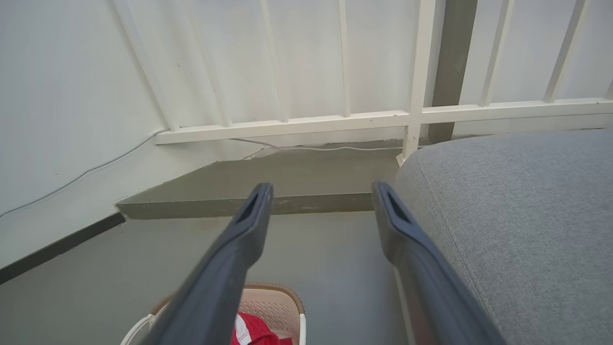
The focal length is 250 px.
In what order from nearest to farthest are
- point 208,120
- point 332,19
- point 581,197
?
point 581,197 → point 332,19 → point 208,120

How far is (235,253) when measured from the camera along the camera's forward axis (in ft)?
0.250

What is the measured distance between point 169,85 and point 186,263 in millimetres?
570

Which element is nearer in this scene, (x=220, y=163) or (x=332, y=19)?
(x=332, y=19)

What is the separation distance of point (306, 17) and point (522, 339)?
2.563 feet

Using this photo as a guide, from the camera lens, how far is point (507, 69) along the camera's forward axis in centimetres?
67.4

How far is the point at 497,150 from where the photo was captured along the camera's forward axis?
1.201 feet

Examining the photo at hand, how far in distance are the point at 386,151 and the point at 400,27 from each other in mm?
410

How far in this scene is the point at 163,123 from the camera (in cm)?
87.1

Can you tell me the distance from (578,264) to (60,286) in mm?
1095

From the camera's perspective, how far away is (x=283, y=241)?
0.724m

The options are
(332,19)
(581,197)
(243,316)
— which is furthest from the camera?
(332,19)

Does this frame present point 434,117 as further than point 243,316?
Yes

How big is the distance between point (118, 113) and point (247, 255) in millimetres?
921

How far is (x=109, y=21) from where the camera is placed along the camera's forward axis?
0.682 meters

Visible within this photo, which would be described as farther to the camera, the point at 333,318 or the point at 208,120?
the point at 208,120

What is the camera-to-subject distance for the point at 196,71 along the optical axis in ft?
2.829

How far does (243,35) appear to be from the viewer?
2.503ft

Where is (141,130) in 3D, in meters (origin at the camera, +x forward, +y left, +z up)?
(0.836, 0.549, 0.140)

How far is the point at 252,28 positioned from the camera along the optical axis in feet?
2.451

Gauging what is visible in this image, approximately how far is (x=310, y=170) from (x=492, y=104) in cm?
59.6

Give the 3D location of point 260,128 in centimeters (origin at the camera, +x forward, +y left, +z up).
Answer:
(81.3, 14.9, 14.3)

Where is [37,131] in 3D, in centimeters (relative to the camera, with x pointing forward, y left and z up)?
(67.6, 74.7, 11.3)
